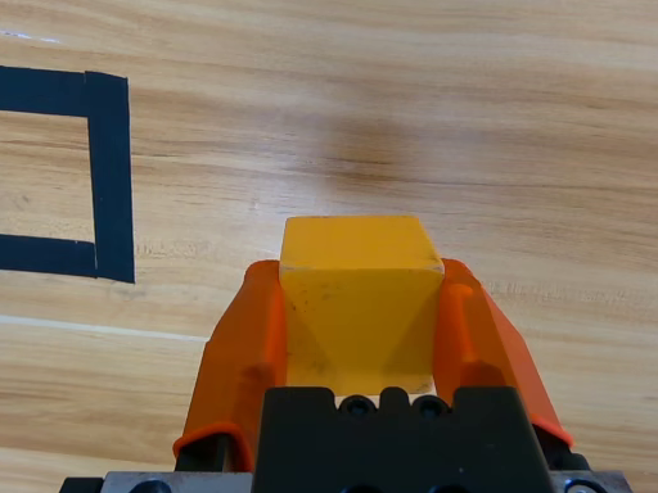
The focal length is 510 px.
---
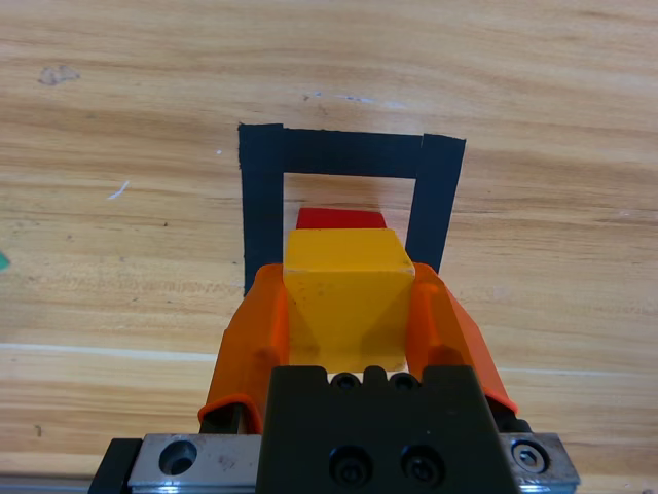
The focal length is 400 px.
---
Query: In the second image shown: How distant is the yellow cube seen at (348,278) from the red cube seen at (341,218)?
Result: 7 cm.
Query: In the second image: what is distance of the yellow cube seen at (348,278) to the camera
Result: 13 cm.
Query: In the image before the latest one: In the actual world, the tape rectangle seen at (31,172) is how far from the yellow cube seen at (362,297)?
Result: 20 cm.
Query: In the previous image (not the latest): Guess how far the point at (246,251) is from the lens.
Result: 25 cm.
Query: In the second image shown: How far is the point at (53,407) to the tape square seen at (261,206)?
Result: 19 cm.
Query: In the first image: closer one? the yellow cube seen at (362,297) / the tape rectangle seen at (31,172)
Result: The yellow cube.
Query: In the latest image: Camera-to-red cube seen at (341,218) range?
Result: 19 cm.
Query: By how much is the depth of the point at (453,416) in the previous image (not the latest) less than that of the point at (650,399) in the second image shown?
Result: 17 cm.
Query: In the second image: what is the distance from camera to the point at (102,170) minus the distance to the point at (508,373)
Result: -5 cm.
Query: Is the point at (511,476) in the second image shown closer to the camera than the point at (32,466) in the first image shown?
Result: Yes.
